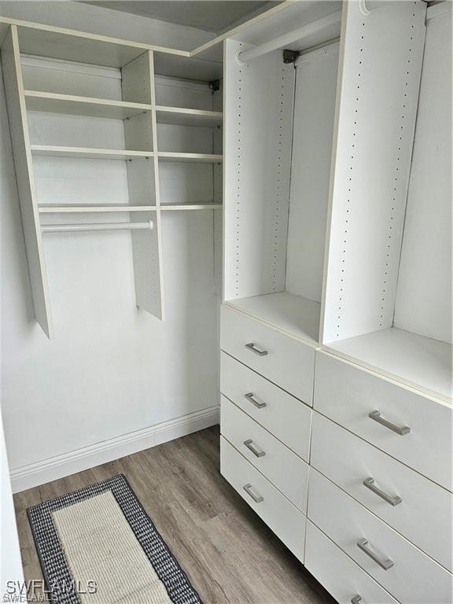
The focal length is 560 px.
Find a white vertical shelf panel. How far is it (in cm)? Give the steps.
Position in the image: (145, 188)
Edge pixels: (138, 58), (150, 313)
Span in pixels = sqrt((150 - 138)^2 + (313 - 58)^2) = 255 px
True span: about 123.9 cm
Distance from the camera = focal length * true span / span in pixels = 560 * 123.9 / 255 = 272.1 cm
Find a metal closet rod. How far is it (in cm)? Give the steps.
Position in the image: (97, 226)
Edge pixels: (41, 228), (153, 225)
Span in pixels = sqrt((153 - 41)^2 + (228 - 225)^2) = 112 px
True span: about 51.7 cm
Distance from the camera = focal length * true span / span in pixels = 560 * 51.7 / 112 = 258.5 cm
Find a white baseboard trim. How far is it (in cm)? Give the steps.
Position in the image: (111, 449)
Edge pixels: (12, 482), (218, 413)
Span in pixels = sqrt((218 - 12)^2 + (482 - 413)^2) = 217 px
True span: about 121.6 cm
Distance from the camera = focal length * true span / span in pixels = 560 * 121.6 / 217 = 313.8 cm
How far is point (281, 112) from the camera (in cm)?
257.1
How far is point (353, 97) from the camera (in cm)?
194.9
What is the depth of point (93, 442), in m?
3.114
